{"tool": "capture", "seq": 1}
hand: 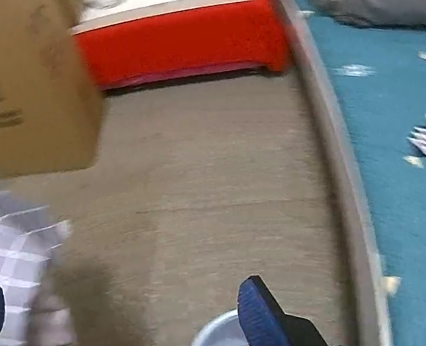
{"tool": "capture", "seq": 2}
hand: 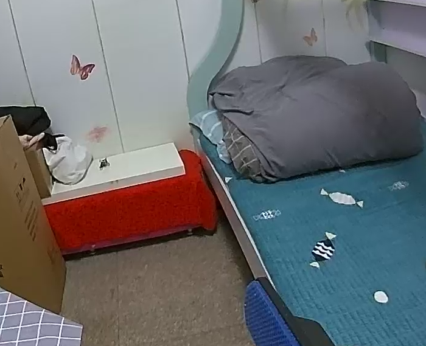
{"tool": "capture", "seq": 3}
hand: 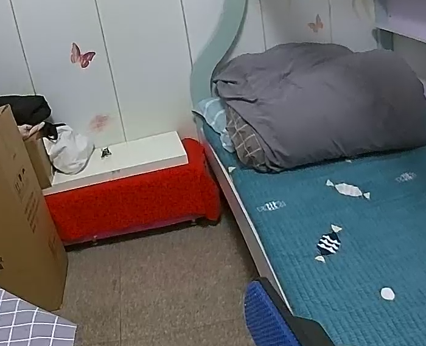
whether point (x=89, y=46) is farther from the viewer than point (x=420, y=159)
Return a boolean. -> true
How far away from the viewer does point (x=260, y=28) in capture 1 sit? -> 1.31 m
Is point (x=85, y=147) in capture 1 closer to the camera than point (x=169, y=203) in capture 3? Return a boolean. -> true
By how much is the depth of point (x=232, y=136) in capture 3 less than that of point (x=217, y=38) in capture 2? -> 0.35 m
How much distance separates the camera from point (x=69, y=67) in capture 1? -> 1.21 m
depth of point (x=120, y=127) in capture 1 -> 1.46 m
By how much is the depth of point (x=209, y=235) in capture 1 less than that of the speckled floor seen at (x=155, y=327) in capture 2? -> 0.26 m
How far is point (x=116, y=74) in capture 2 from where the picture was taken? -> 1.77 m
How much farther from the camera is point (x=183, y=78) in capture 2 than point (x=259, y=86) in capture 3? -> 0.35 m
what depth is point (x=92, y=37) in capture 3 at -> 1.64 m
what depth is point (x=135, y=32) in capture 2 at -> 1.70 m
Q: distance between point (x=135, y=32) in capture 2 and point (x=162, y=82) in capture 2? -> 0.29 m
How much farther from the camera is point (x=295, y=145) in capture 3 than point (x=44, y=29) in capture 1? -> 0.30 m
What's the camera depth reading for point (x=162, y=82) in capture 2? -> 1.85 m
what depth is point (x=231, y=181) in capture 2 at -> 1.49 m
